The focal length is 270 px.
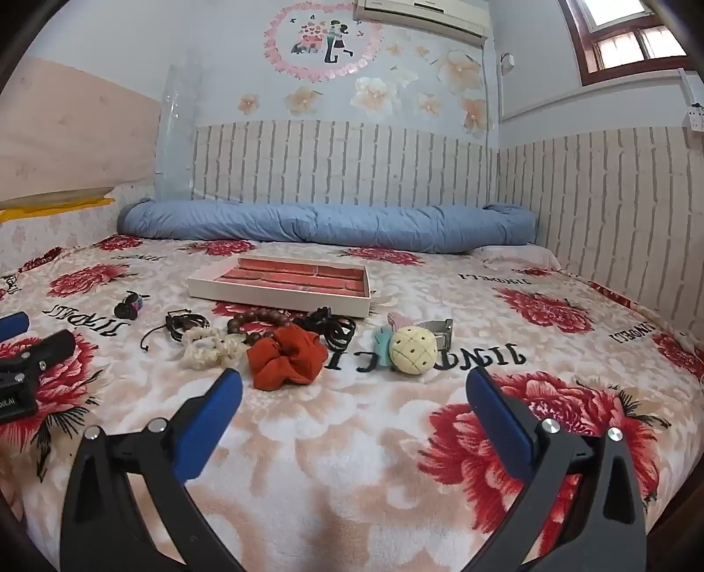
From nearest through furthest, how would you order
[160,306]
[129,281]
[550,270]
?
[160,306]
[129,281]
[550,270]

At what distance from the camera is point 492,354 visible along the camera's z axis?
0.34 m

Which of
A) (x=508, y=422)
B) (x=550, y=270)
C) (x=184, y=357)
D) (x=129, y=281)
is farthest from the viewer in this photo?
(x=550, y=270)

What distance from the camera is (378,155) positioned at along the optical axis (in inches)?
53.83

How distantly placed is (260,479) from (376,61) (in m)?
1.80

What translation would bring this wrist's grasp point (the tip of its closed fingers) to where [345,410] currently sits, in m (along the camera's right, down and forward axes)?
(-0.008, 0.074, 0.100)

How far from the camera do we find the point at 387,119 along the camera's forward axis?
51.19 inches

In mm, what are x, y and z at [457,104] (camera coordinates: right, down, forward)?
(630, -1116, 1271)

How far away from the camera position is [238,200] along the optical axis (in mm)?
1392

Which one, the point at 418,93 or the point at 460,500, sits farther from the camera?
the point at 418,93

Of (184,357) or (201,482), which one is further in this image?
(184,357)

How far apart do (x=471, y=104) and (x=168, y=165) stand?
1899 millimetres

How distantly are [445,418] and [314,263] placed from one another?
0.51m

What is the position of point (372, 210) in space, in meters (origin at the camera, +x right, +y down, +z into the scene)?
(0.085, -0.345, 1.161)

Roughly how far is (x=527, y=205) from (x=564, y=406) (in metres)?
1.29

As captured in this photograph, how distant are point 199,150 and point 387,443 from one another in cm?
170.9

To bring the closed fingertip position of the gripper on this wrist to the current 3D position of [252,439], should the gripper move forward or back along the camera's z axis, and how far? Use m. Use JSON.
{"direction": "forward", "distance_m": 0.047}

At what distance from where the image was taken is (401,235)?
3.457ft

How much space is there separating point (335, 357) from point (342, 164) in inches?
51.14

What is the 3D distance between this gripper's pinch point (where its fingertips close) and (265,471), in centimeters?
11.2

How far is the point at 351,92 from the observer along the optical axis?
123.6 centimetres

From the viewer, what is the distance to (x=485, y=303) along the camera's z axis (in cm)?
54.8

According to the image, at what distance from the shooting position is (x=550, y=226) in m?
0.99

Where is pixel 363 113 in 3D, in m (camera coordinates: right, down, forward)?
(0.059, -0.976, 1.283)

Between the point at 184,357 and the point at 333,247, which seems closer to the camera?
the point at 184,357

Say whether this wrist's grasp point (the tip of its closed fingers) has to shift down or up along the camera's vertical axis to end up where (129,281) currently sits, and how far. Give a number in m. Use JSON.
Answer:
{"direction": "up", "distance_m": 0.054}

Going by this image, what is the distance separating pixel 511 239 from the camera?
1.02 m
